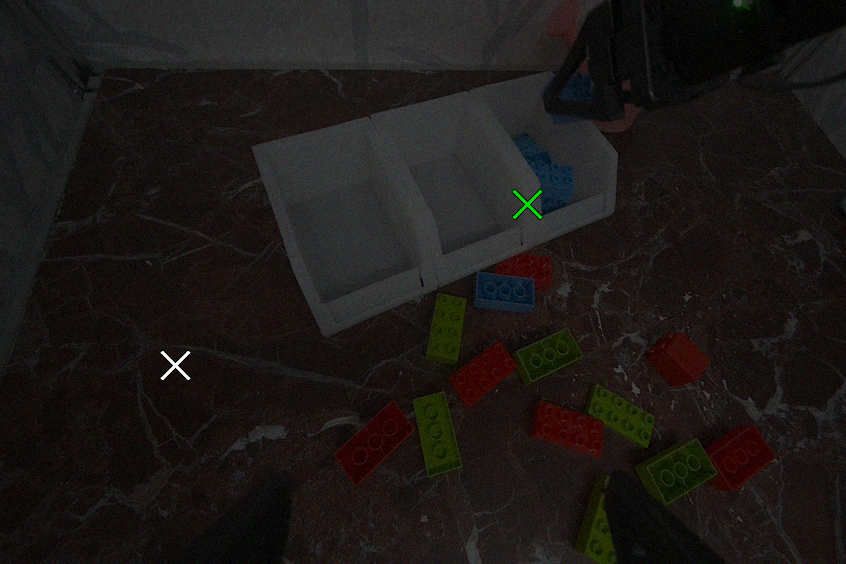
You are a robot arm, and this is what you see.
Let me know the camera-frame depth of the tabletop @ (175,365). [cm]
31.7 cm.

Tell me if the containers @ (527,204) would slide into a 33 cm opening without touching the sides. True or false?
True.

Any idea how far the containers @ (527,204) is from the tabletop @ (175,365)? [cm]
37.4 cm.

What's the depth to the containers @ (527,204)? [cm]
35.6 cm.

